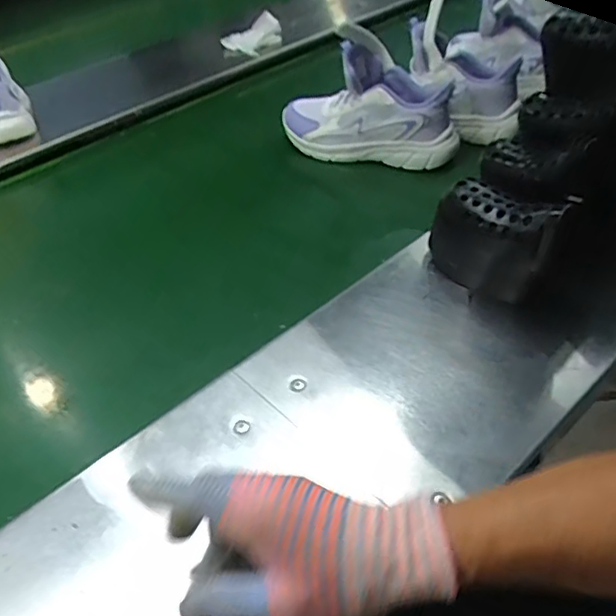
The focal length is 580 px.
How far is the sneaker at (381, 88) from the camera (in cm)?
80.4
